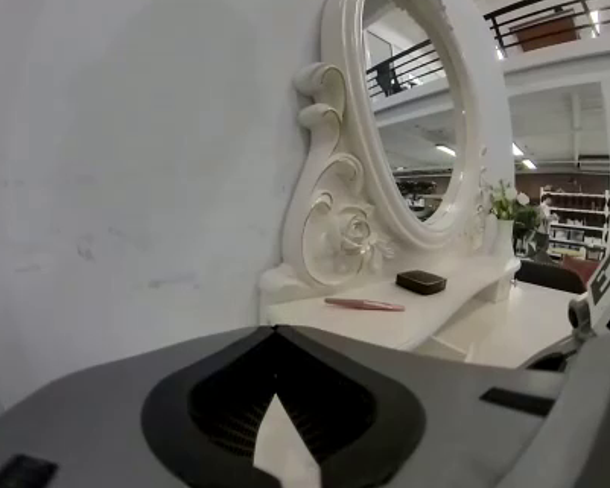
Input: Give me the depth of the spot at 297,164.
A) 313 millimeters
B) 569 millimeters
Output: A
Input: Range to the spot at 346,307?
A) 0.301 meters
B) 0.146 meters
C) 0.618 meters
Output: A
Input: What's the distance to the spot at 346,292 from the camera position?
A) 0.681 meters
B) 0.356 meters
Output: B
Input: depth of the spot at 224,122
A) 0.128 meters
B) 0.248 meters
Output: B
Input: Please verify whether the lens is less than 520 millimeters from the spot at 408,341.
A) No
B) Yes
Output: B
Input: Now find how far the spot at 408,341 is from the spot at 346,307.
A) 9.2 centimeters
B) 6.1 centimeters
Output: A
